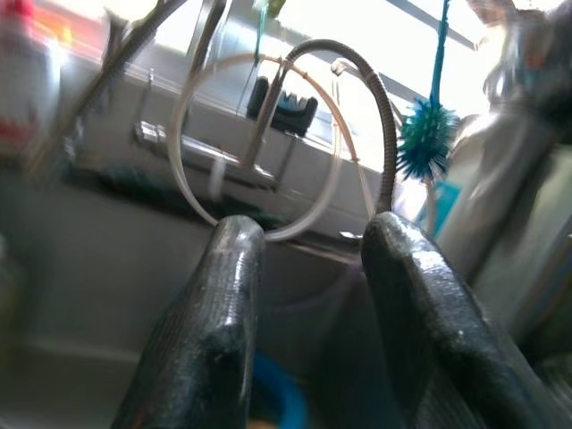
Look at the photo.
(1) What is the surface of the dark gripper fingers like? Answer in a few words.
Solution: Shiny black with fine ridges
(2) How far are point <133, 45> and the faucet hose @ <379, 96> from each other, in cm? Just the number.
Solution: 22.5
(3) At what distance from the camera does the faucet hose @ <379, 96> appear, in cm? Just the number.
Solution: 35.2
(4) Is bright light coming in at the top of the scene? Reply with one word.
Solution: Yes
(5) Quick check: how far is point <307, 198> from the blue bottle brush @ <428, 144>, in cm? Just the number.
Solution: 19.3
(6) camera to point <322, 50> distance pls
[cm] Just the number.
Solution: 39.9
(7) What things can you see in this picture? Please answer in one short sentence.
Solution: I can see two dark gripper fingers, a sink, looped hoses, a metal faucet, a teal bristled brush and a round blue object.
